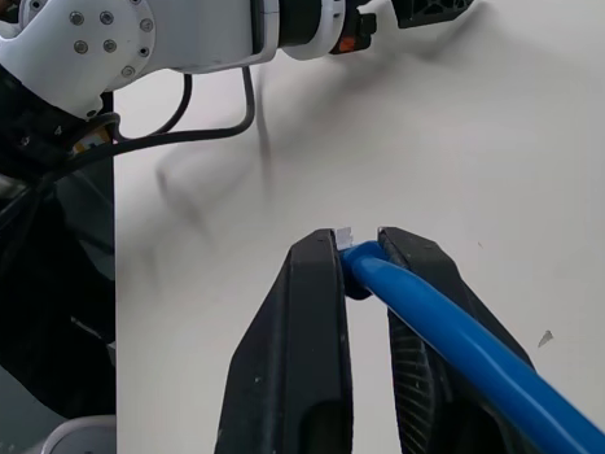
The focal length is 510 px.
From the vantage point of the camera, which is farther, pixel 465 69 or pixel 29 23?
pixel 465 69

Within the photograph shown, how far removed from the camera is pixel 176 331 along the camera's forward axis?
251mm

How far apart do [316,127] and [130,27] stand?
0.121 m

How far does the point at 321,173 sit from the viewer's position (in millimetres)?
277

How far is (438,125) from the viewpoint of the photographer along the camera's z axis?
26.4cm

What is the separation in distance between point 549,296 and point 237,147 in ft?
0.675

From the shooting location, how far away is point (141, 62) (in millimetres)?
236

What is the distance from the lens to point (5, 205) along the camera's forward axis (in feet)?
0.822

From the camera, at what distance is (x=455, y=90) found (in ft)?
0.902

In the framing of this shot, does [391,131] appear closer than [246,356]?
No

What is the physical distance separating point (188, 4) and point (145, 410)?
0.185 metres

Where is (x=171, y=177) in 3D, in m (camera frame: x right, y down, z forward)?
(-0.085, -0.033, 0.331)

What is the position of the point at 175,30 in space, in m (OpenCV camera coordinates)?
(-0.060, -0.093, 0.236)

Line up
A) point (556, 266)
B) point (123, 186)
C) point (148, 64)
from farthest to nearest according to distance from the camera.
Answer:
1. point (123, 186)
2. point (148, 64)
3. point (556, 266)

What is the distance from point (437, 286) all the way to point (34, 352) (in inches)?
38.12

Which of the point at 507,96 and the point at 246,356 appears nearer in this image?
the point at 246,356

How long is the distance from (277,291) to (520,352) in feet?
0.106

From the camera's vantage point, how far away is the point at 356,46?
317 millimetres

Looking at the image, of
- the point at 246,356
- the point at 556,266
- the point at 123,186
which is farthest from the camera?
the point at 123,186

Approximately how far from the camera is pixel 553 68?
25.3 centimetres

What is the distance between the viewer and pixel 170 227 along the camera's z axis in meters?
0.301

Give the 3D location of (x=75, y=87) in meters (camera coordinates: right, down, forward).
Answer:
(-0.104, -0.064, 0.232)

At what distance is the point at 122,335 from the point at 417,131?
0.185 metres
